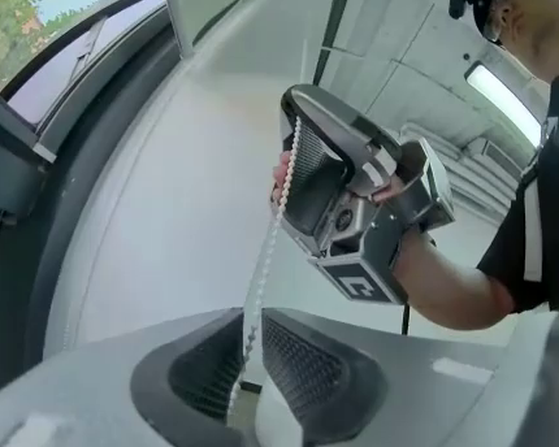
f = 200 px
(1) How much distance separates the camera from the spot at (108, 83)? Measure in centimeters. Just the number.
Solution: 17
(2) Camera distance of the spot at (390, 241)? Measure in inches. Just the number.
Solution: 5
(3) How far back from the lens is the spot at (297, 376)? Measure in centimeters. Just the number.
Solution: 8
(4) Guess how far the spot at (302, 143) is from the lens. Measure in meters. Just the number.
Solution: 0.17
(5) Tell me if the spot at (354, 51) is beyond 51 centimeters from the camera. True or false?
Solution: true
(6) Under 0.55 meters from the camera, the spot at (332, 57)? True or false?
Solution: false
